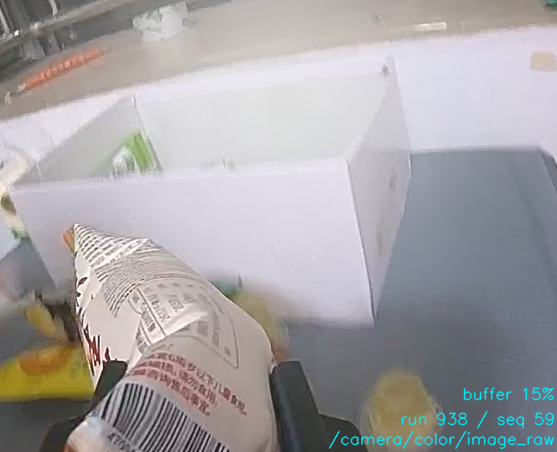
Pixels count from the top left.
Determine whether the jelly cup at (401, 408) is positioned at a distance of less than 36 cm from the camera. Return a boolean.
True
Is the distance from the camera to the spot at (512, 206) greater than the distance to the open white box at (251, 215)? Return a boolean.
True
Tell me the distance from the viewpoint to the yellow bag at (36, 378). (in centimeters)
About 32.9 cm
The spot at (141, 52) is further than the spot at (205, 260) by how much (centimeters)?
About 41.2 cm
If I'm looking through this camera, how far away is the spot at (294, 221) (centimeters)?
About 31.4 cm
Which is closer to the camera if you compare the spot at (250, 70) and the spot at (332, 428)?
The spot at (332, 428)
